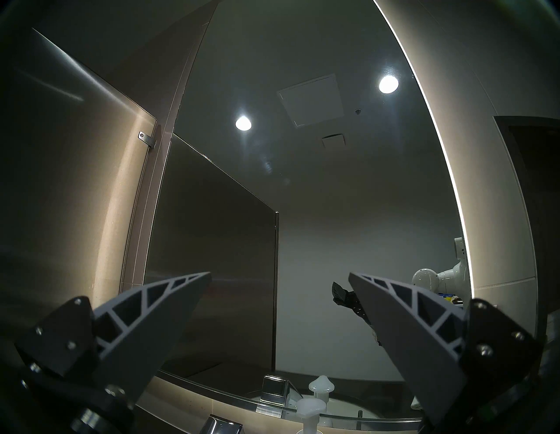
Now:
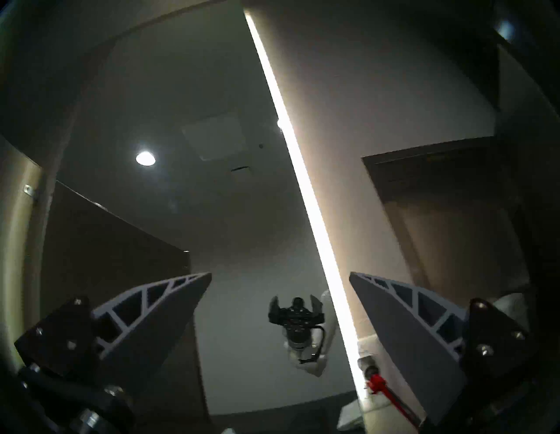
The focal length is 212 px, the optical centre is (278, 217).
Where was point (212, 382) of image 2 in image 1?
[281, 338]
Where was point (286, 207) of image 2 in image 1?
[379, 180]
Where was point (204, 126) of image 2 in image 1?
[301, 90]
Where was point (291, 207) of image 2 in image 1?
[385, 179]
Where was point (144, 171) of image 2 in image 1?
[242, 135]
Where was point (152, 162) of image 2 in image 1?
[249, 127]
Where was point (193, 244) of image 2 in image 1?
[280, 208]
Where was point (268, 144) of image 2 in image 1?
[366, 109]
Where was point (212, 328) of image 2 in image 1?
[290, 288]
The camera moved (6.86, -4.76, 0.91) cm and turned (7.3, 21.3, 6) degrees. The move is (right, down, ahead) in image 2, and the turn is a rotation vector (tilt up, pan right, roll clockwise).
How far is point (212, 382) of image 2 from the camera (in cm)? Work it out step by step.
In image 1: (281, 338)
Lens distortion: too large to triangulate
Depth ≈ 176.7 cm
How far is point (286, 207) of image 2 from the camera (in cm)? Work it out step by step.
In image 1: (379, 180)
Lens distortion: small
With the camera's turn undone = (379, 180) rotated by (-7.3, -21.3, -6) degrees = (290, 204)
Shift in x = 290 - 286 = 4 px, too small to triangulate
Depth ≈ 235.0 cm
